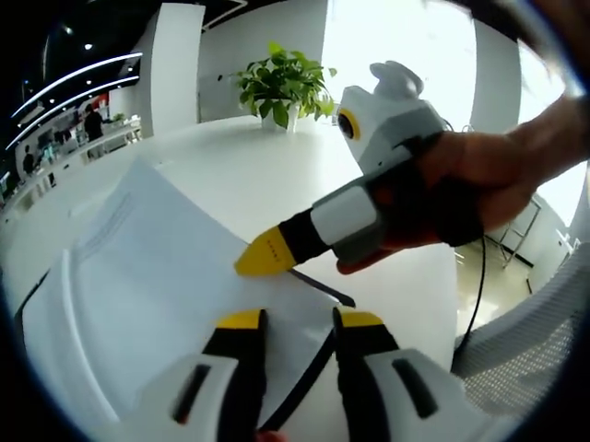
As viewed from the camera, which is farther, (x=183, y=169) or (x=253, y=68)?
(x=253, y=68)

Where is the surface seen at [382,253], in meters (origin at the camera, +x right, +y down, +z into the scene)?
(0.060, 0.023, 0.129)

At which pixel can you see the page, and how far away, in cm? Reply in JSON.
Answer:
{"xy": [157, 276], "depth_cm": 12.7}

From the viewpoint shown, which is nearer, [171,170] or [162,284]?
[162,284]

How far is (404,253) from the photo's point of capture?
192mm

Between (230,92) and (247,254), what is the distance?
3.163 meters

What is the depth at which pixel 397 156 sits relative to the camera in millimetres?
93

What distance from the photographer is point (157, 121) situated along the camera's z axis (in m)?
1.770

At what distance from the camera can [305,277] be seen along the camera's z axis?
0.159 meters

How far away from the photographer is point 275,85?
52.5 cm

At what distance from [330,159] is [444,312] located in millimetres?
380

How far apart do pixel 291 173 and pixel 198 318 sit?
0.280 m

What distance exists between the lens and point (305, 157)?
425 mm

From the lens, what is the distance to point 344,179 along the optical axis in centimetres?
33.9

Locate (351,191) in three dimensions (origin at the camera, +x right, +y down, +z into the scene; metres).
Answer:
(0.026, -0.014, 0.091)

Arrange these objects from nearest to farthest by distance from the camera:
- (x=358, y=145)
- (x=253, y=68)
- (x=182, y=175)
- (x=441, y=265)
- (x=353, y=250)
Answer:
(x=353, y=250)
(x=358, y=145)
(x=441, y=265)
(x=182, y=175)
(x=253, y=68)

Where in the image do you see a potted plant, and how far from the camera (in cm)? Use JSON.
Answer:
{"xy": [285, 87], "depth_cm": 47.0}

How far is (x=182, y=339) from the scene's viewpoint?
0.302ft

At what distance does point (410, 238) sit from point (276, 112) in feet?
1.950
